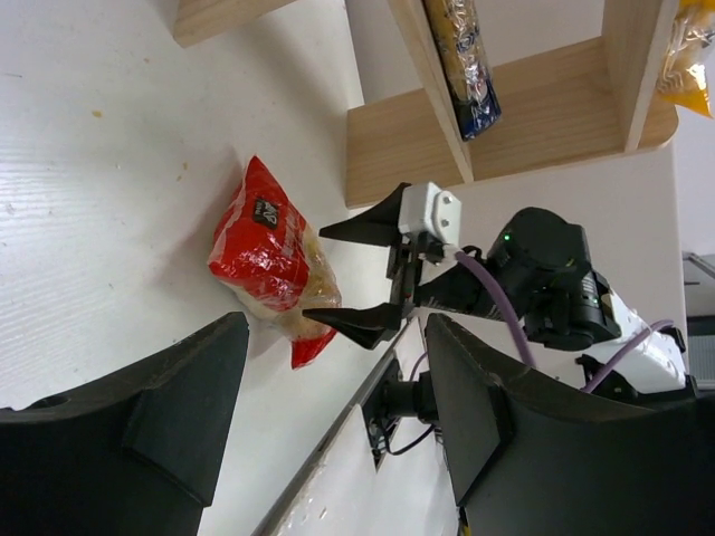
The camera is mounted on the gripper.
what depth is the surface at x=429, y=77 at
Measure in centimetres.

45.5 centimetres.

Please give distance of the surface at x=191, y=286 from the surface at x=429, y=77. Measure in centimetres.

Just about 31.8 centimetres.

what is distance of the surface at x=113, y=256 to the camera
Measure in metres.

0.322 metres.

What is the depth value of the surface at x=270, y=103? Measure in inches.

Somewhere near 21.8 inches.

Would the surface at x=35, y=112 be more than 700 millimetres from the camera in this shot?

No.

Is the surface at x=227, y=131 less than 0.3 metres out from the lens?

No.

